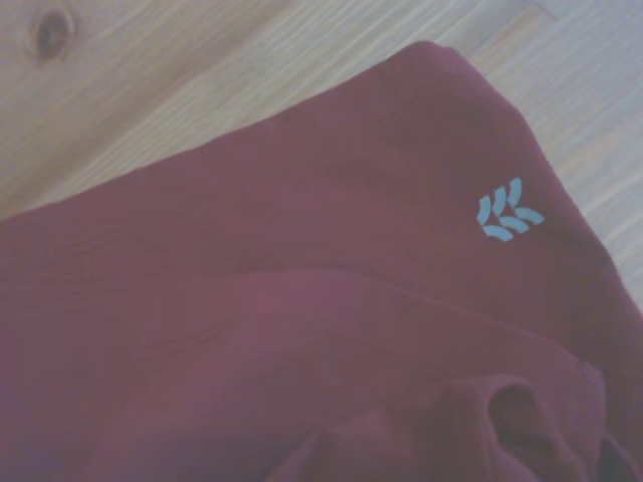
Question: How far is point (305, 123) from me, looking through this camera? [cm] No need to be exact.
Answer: Approximately 18 cm.

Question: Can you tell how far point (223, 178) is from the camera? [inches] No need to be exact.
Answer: Approximately 7 in.

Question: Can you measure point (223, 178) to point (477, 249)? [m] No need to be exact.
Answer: Approximately 0.08 m.

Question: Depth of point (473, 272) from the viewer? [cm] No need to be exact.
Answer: Approximately 19 cm.

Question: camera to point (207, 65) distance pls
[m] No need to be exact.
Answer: Approximately 0.20 m.

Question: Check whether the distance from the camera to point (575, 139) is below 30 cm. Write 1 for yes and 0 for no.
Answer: 1

